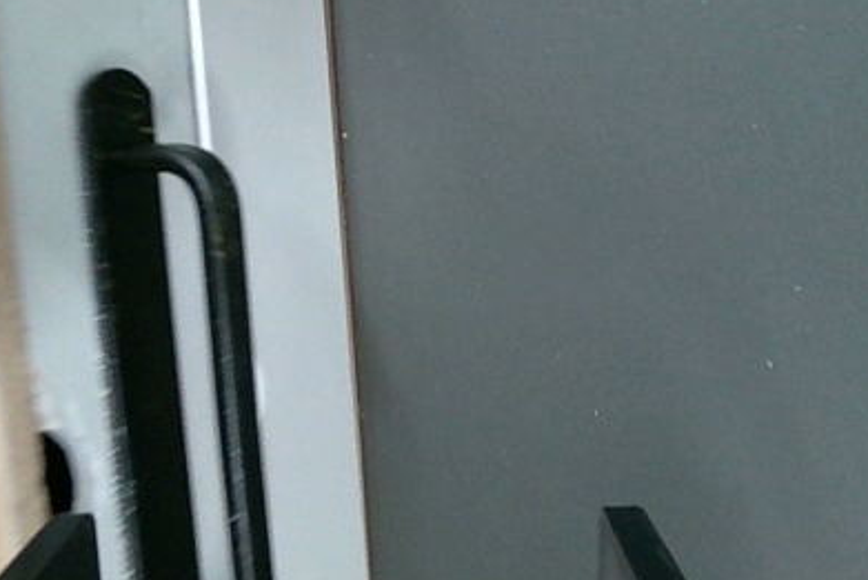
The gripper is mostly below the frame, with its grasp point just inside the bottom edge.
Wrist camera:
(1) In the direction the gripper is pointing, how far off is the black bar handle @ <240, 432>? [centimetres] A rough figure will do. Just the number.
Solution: 7
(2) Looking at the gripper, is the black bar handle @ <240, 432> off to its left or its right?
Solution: left
